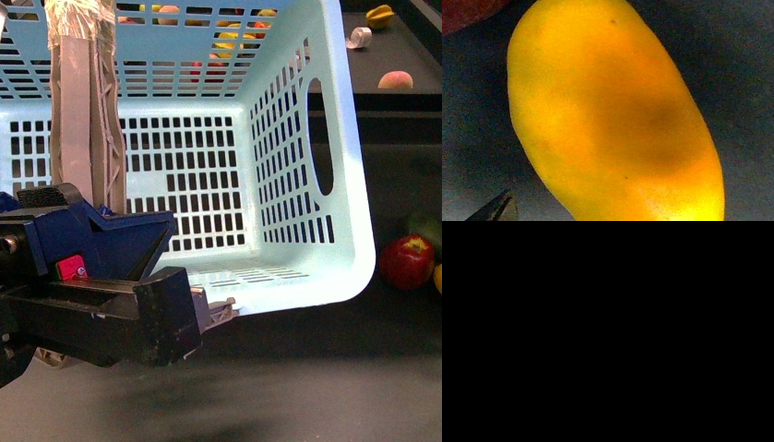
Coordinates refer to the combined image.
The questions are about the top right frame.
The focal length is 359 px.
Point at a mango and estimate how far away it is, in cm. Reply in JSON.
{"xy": [614, 135], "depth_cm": 10.2}
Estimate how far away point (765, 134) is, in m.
0.171
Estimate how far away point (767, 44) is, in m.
0.171
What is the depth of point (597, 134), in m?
0.102
